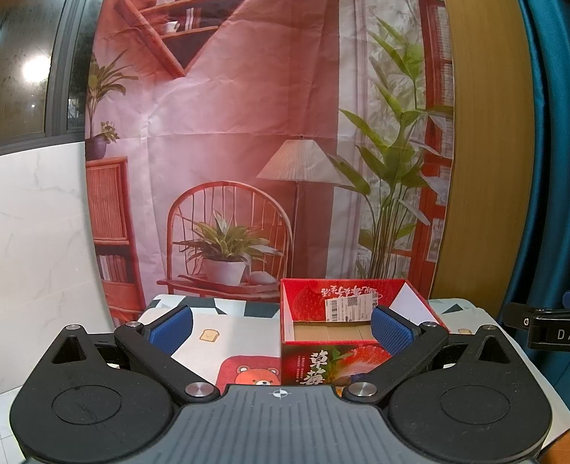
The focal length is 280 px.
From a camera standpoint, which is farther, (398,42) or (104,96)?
(104,96)

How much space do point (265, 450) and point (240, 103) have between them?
2.626 feet

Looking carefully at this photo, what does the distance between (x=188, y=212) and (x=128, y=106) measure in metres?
0.409

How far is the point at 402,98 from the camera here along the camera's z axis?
0.698 metres

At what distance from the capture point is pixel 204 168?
775 millimetres

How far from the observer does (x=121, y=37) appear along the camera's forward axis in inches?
25.29

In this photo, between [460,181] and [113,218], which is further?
[113,218]

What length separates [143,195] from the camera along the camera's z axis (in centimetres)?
79.9

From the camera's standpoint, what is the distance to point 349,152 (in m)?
0.754

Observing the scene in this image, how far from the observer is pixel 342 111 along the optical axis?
719 millimetres

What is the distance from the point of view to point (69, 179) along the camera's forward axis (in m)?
0.853

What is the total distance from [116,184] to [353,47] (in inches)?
33.60

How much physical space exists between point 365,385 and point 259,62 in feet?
2.683

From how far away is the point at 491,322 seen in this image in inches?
23.47

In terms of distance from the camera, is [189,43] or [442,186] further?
[442,186]

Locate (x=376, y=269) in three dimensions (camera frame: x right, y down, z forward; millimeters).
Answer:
(297, 121, 855)

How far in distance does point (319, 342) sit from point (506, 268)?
0.726 m

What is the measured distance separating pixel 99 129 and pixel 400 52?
3.258 feet

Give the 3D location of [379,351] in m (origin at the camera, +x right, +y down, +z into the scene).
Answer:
(0.155, 0.194, 0.403)

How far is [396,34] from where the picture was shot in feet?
2.090

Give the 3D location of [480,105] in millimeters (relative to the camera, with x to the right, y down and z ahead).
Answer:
(612, -401, 636)
